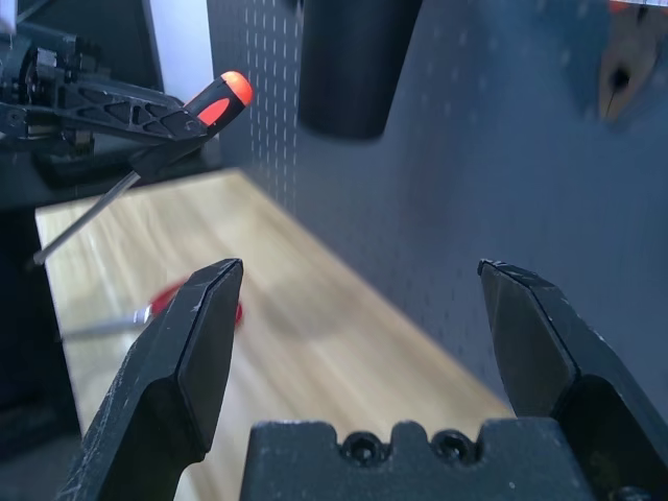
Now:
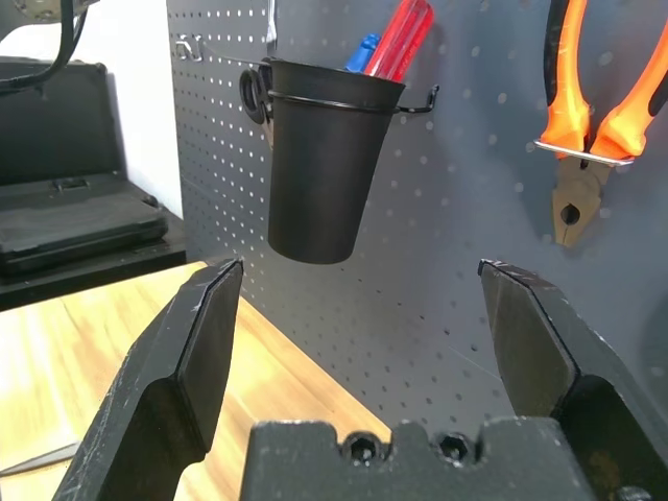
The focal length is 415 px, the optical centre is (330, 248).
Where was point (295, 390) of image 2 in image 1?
[324, 287]
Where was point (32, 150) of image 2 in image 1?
hidden
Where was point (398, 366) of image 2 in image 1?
[424, 262]
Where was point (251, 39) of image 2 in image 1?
out of view
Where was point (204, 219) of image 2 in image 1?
[237, 127]
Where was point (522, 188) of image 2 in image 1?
[567, 56]
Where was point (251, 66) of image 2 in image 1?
out of view
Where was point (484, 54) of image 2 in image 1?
out of view
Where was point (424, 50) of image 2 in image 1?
out of view
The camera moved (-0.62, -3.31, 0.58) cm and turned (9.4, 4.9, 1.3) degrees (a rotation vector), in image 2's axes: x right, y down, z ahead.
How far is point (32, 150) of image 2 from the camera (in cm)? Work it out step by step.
Match in image 1: hidden, so can't triangulate
Depth by eye ≈ 120.4 cm
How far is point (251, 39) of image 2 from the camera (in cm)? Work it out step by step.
Match in image 1: out of view, so can't triangulate
Depth by eye ≈ 43.6 cm
